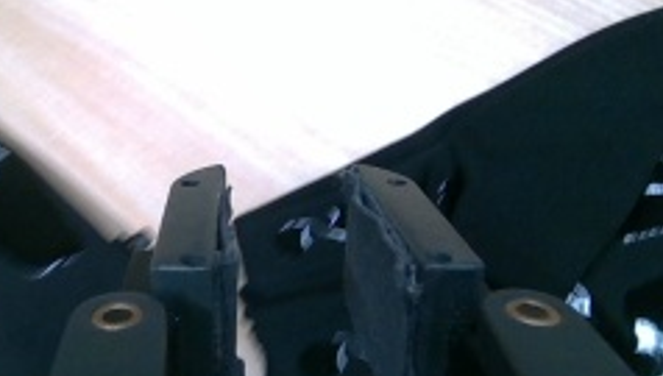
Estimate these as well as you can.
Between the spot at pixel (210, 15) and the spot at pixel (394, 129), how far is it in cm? 7.5
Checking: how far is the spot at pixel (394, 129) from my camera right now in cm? 19.7
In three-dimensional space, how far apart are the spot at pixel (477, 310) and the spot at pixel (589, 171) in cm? 12.0
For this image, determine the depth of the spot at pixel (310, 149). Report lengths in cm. 19.4
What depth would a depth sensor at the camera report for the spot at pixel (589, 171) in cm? 18.2
